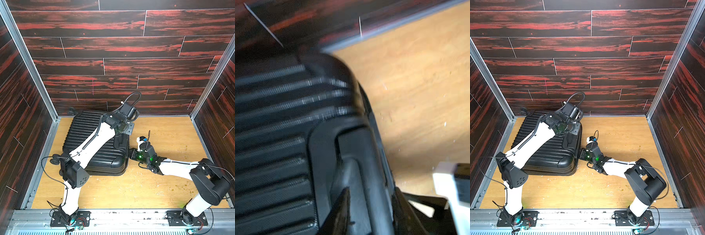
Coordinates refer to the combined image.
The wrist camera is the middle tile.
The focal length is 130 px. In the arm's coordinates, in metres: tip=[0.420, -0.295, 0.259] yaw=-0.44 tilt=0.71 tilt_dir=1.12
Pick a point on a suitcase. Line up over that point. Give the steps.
Suitcase: pixel (246, 132)
Where the gripper would land: (365, 163)
Offset right in the picture ≈ -0.126 m
Offset up in the picture ≈ 0.046 m
Picture right, in the arm's axes = (cos(yaw), sin(yaw)) = (cos(-0.44), sin(-0.44)) = (0.905, -0.426)
Picture up, in the arm's axes = (-sin(yaw), cos(yaw)) = (0.426, 0.905)
Move = offset right × picture right + offset up × picture up = -0.126 × (0.905, -0.426) + 0.046 × (0.426, 0.905) = (-0.094, 0.095) m
New position = tip + move = (0.420, -0.295) + (-0.094, 0.095) = (0.326, -0.200) m
Distance to move = √((-0.094)² + 0.095²) = 0.134 m
Already lined up (within 0.02 m)? 0.134 ≥ 0.02, so no
